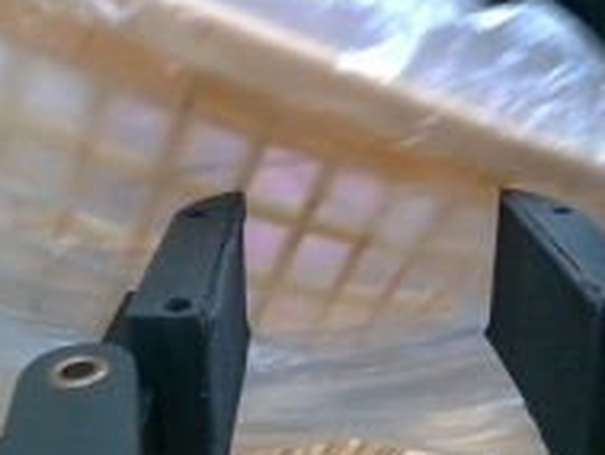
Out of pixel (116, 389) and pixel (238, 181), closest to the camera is pixel (116, 389).
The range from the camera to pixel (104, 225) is 12.1cm.
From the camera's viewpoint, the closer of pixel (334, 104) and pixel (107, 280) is pixel (334, 104).
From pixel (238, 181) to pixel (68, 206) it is 2.9cm.
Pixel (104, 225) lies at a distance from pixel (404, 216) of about 5.4cm.
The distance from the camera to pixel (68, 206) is 11.8cm.
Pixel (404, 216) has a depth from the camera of 12.7cm.
